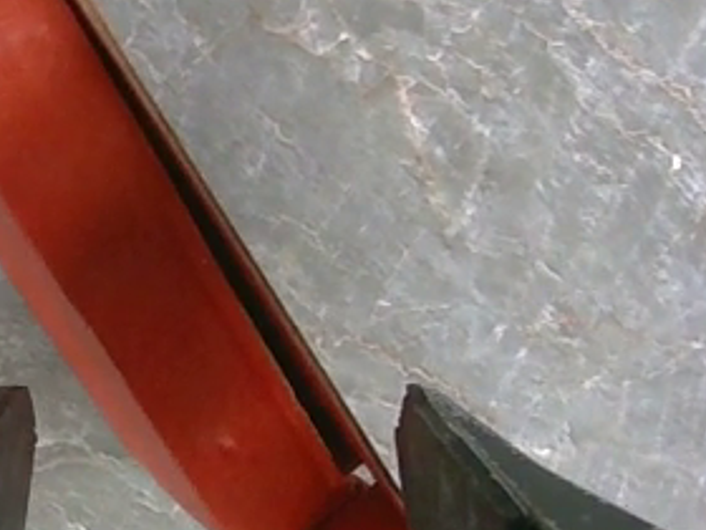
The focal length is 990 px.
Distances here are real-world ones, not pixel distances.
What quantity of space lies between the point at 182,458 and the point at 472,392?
15.4cm

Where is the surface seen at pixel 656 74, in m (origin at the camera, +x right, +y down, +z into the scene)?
(0.094, -0.059, 0.323)

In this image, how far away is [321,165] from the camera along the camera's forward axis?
260 mm

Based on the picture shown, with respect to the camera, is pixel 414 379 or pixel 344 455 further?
pixel 414 379

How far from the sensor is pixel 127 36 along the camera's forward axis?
0.226 meters

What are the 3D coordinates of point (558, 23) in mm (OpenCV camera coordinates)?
(59, -70, 298)

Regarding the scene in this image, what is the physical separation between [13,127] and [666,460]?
0.278 metres

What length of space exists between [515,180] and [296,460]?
0.506 ft

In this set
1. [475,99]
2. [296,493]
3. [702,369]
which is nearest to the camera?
[296,493]

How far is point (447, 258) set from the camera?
0.286m

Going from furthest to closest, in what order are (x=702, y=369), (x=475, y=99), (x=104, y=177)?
(x=702, y=369)
(x=475, y=99)
(x=104, y=177)

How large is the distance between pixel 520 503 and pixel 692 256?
263 millimetres

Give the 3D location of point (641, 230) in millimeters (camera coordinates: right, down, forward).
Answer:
(91, -11, 328)

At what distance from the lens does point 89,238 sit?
14.3 centimetres

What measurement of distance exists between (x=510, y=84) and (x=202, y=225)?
160mm

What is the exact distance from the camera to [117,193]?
14.3cm

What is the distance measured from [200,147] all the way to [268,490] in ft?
0.338

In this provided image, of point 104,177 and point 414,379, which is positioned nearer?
point 104,177

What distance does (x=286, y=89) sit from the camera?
251 millimetres

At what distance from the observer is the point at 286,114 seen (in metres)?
0.252

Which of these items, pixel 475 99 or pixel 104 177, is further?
pixel 475 99

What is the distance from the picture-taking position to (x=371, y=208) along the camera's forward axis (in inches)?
10.64

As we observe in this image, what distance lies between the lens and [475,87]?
28.4 centimetres
